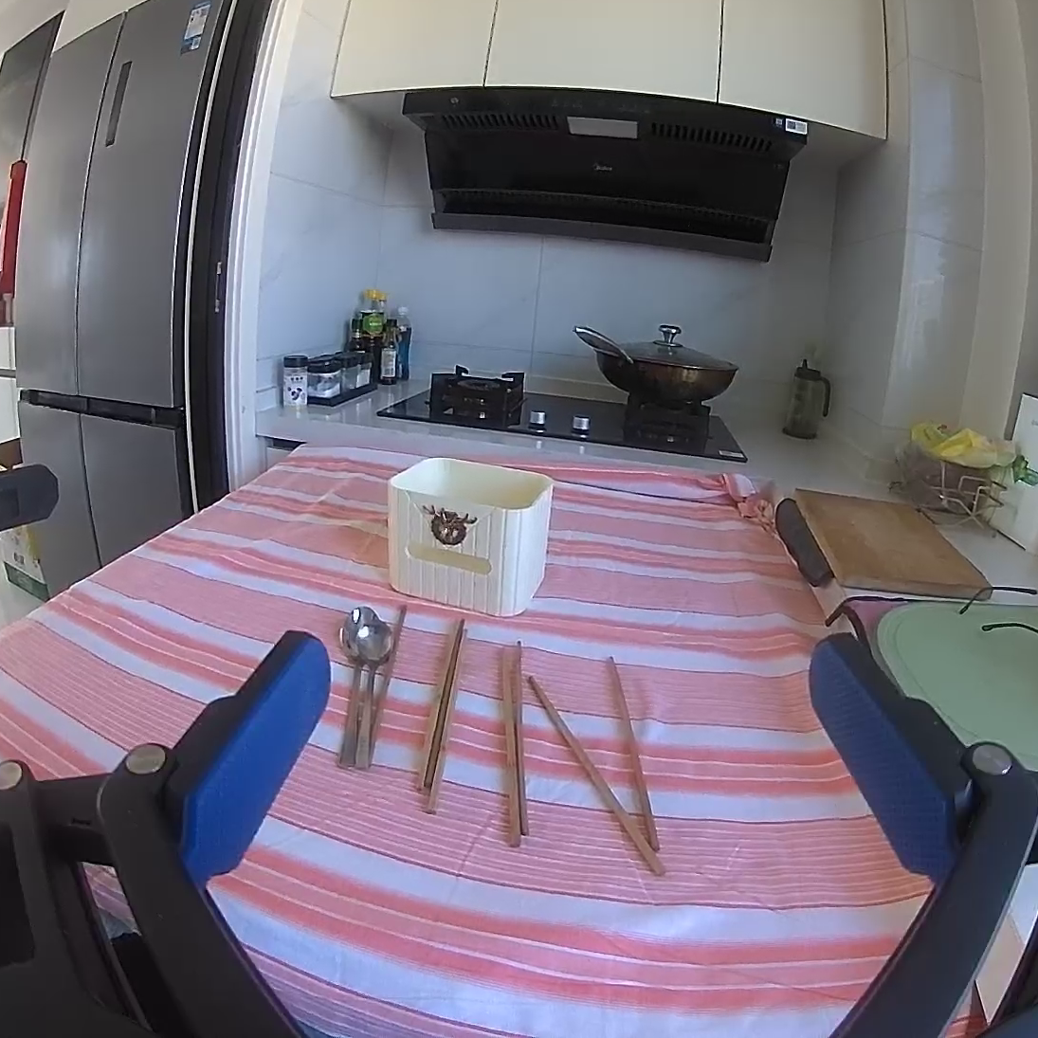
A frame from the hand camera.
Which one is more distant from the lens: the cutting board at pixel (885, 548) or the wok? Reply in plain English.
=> I'd go with the wok.
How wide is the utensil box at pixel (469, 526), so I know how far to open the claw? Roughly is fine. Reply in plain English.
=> 17 centimetres wide.
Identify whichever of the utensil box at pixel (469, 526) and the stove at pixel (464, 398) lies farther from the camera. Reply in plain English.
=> The stove.
